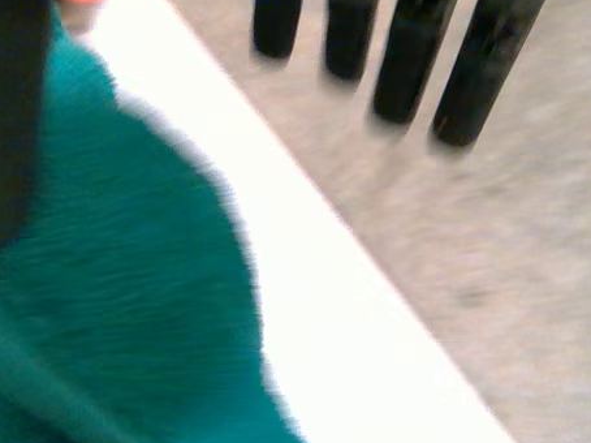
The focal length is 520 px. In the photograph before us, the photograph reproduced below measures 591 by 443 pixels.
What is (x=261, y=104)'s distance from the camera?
72.6 cm

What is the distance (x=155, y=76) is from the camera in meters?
0.566

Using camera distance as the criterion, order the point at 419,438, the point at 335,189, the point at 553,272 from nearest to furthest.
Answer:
1. the point at 419,438
2. the point at 553,272
3. the point at 335,189

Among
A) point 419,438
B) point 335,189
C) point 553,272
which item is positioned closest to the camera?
point 419,438

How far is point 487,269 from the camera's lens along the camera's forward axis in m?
0.589

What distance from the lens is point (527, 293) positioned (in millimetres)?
570

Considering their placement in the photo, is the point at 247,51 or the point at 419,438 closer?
the point at 419,438

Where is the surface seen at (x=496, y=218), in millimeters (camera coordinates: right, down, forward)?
(222, -4, 582)

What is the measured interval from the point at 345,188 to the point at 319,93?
132 mm

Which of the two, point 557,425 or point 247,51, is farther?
point 247,51

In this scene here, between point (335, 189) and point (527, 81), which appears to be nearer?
point (527, 81)

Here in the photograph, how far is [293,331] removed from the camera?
41.5 centimetres

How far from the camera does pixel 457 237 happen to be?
0.603m

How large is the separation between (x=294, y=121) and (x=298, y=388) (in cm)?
41.9

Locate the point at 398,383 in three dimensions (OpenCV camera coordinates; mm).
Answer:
(95, 150, 481)

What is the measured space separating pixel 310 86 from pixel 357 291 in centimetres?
29.1

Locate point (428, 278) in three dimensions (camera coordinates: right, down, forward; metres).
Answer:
(0.158, 0.067, 0.622)

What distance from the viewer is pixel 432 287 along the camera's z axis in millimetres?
621

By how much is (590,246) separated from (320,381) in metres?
0.330

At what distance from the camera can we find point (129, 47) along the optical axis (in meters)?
0.572

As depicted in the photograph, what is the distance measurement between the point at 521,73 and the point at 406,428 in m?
0.385

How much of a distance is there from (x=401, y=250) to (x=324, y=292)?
0.568ft

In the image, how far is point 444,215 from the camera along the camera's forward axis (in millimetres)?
610
